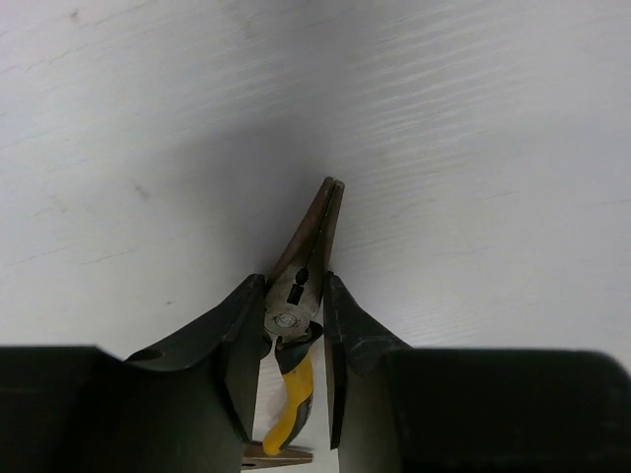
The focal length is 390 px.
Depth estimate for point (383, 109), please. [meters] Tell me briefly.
The range from the camera to point (383, 109) is 0.115 meters.
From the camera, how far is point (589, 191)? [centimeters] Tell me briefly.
Measured from the camera, point (589, 191) is 13.3 centimeters away.
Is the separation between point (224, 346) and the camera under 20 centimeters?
Yes.
